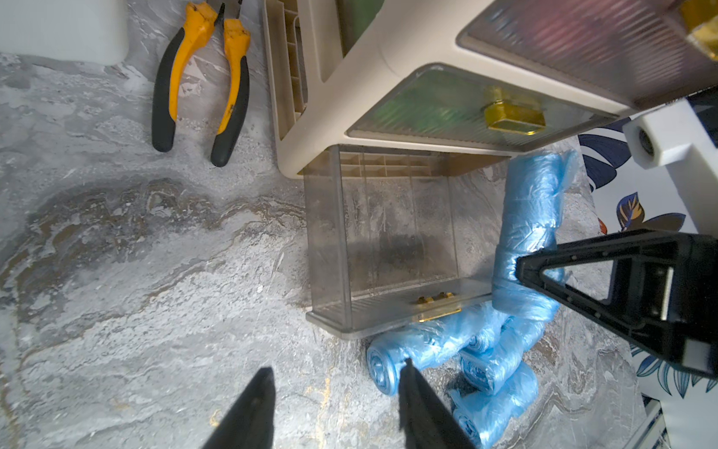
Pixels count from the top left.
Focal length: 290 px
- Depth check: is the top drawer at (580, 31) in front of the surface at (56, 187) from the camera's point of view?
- Yes.
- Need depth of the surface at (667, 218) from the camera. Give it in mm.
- 530 mm.
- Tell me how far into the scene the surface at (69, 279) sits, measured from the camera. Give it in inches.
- 6.0 in.
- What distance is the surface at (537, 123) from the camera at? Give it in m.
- 0.166 m.
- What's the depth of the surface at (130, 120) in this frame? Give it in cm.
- 17.9 cm.
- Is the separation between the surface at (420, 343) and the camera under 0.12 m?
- No.
